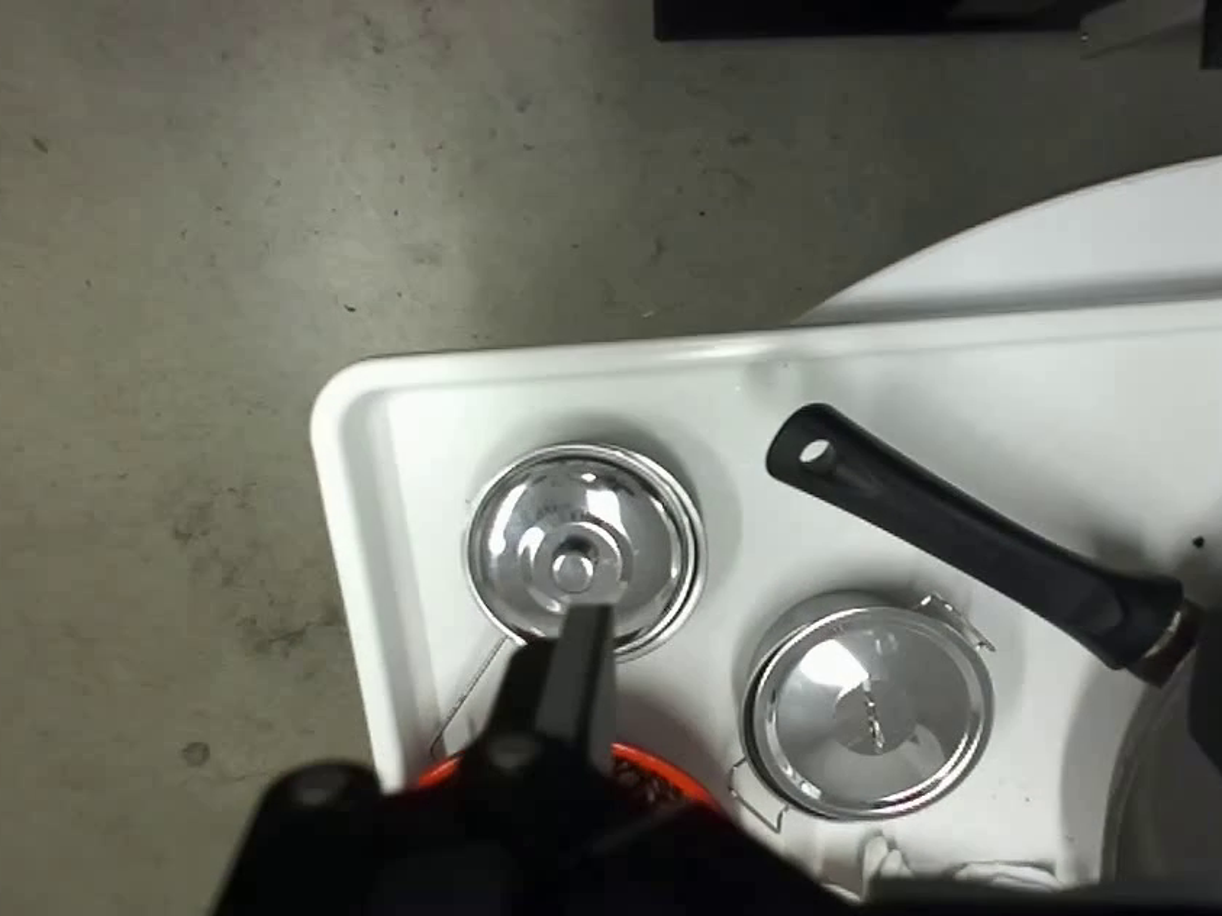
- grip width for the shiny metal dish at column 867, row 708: 4.0in
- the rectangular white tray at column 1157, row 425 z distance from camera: 17.4in
